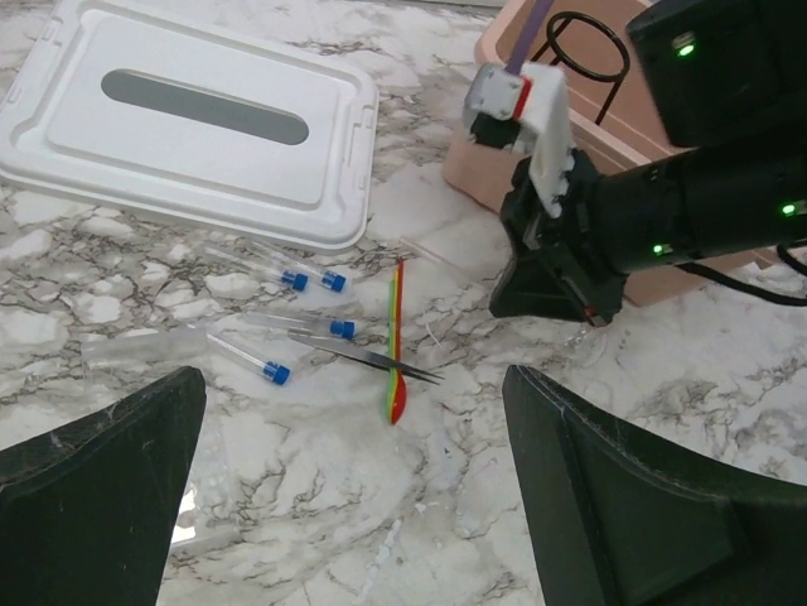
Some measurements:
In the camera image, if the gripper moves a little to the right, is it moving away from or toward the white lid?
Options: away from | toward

away from

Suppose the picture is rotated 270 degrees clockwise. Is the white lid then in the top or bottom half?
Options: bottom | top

bottom

